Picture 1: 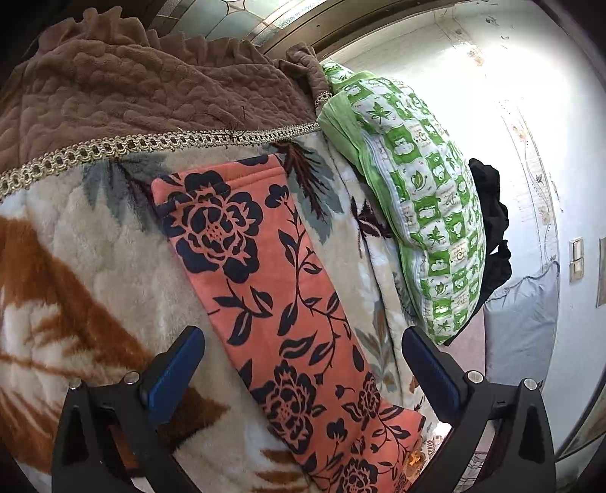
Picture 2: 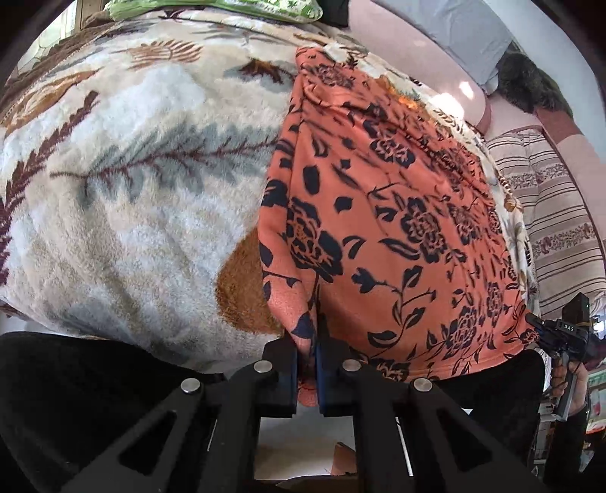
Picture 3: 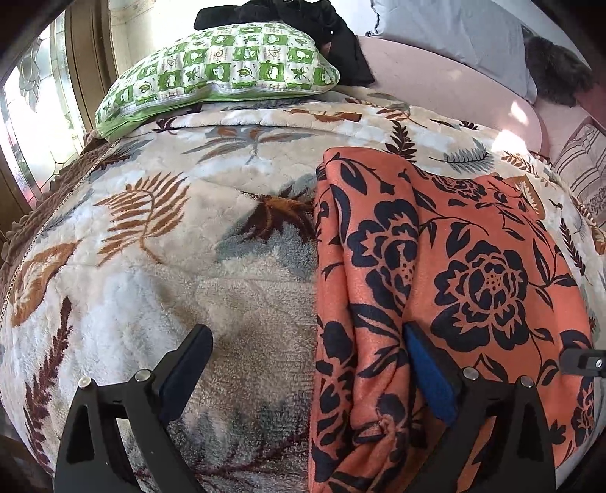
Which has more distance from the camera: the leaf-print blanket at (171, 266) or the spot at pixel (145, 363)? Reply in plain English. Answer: The farther one is the leaf-print blanket at (171, 266).
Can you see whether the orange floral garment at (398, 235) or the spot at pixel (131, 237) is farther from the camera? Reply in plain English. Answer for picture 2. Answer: The orange floral garment at (398, 235) is the more distant one.
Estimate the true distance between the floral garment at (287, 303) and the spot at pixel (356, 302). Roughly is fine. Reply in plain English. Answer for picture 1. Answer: roughly 125 millimeters
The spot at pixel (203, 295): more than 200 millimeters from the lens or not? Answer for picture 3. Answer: No
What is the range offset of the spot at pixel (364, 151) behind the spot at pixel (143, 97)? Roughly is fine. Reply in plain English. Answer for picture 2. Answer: By about 89 millimeters.
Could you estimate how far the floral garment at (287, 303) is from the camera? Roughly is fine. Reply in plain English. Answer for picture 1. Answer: It's roughly 169 millimeters from the lens.
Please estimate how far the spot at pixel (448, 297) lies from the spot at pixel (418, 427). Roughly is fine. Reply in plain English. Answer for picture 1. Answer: Estimated: 219 millimeters.
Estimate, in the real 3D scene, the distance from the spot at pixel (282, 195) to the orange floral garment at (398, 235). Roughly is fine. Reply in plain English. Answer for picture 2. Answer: That's roughly 108 millimeters.
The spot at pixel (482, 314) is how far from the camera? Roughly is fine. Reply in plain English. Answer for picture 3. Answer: Its depth is about 91 millimeters.
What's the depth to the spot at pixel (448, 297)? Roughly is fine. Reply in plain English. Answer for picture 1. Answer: The spot at pixel (448, 297) sits about 337 millimeters away.
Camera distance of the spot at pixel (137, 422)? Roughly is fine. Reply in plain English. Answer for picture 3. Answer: Estimated at 41 millimeters.
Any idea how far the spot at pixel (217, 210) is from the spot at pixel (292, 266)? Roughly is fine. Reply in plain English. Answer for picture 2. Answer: 62 millimeters or so.
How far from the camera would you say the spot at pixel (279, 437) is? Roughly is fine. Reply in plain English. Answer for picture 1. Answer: About 129 millimeters.
